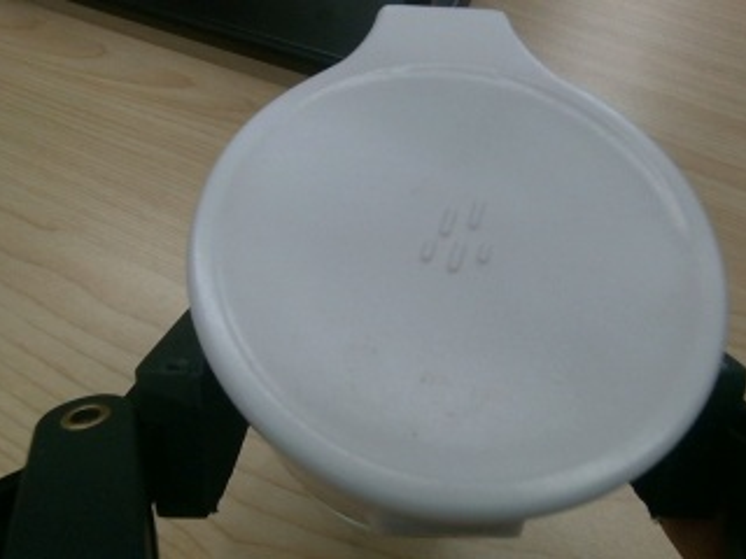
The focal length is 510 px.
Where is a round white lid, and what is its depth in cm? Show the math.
Position in the image: (460, 299)
Endpoints: (192, 293), (723, 293)
Size in pixels = 723 - 192 = 531 px
Actual size ≈ 7.1 cm
Depth = focal length * actual size / size in pixels = 510 * 7.1 / 531 = 6.8 cm
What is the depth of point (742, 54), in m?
0.275
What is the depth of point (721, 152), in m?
0.241
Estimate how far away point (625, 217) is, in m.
0.072
